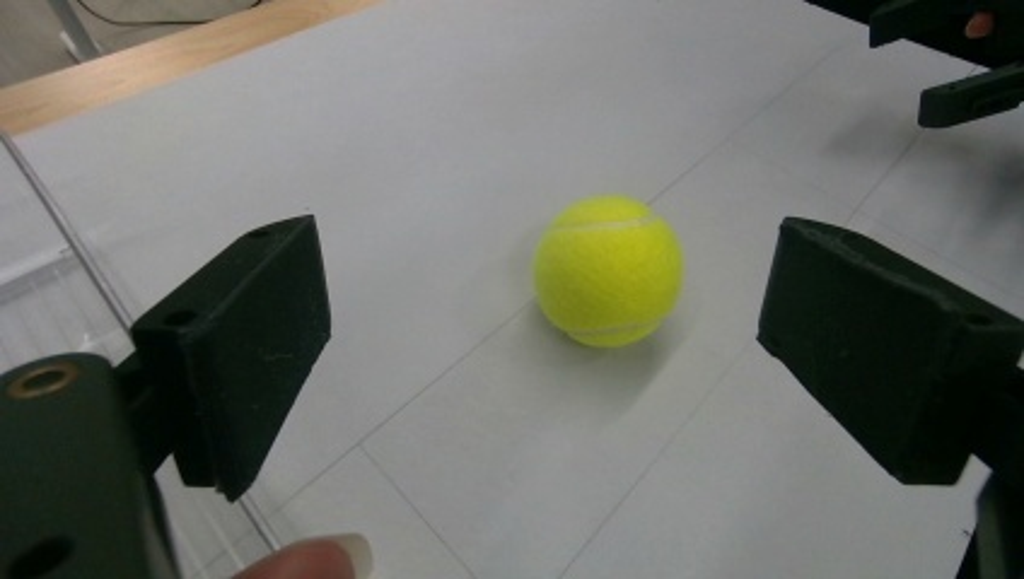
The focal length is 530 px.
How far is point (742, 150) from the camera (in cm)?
35.5
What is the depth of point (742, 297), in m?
0.278
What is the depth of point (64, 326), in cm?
24.0
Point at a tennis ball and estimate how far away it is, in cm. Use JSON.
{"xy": [609, 252], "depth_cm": 20.9}
